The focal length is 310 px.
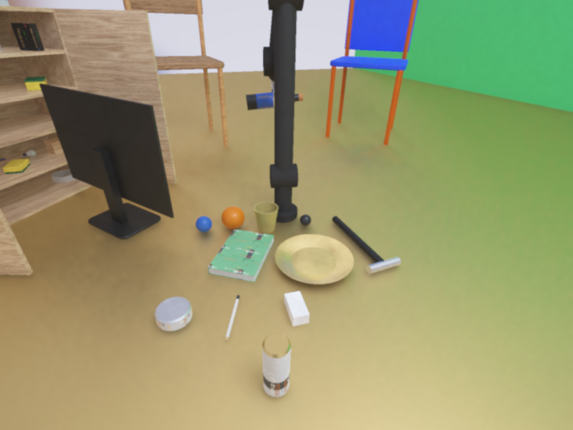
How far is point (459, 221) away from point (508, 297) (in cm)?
40.1

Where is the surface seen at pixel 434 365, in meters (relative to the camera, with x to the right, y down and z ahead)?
(0.327, 0.333, 0.696)

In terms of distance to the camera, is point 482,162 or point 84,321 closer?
point 84,321

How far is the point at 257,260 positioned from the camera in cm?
95.7

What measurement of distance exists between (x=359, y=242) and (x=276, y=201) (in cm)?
33.5

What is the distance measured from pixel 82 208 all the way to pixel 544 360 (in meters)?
1.532

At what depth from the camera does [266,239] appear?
3.445 feet

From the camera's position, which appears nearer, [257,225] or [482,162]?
[257,225]

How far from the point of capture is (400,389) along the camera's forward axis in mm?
649

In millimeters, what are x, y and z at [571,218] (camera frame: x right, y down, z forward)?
(1141, 13, 1262)

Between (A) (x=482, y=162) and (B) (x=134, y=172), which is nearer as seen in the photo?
(B) (x=134, y=172)

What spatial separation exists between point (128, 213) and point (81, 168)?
0.763ft

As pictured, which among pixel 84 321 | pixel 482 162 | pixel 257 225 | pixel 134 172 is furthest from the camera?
pixel 482 162

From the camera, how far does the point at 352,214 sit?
4.092 ft

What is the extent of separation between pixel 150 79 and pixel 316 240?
88.9 cm

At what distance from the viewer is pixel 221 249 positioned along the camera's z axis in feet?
3.285

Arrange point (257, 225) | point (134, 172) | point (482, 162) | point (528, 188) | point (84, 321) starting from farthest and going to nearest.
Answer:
point (482, 162)
point (528, 188)
point (257, 225)
point (134, 172)
point (84, 321)

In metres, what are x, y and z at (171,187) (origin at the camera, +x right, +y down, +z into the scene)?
(-0.517, -0.124, 1.416)

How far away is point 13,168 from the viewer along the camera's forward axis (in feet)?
3.801

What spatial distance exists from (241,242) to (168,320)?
35.6 centimetres

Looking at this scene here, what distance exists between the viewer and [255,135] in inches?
82.55

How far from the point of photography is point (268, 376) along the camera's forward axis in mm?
596

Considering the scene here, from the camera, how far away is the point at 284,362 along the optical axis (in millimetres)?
575
